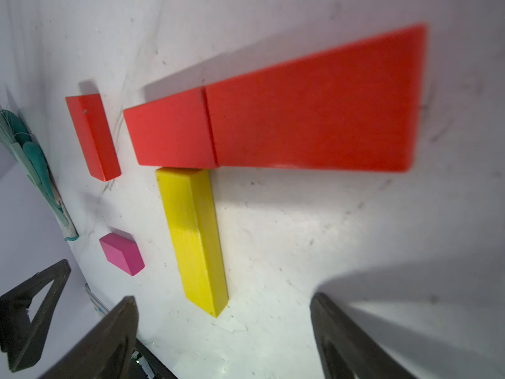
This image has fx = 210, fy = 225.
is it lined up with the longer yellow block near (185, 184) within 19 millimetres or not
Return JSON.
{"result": false}
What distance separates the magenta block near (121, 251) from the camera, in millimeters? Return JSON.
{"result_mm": 203}
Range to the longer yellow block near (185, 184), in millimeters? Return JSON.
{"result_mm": 105}
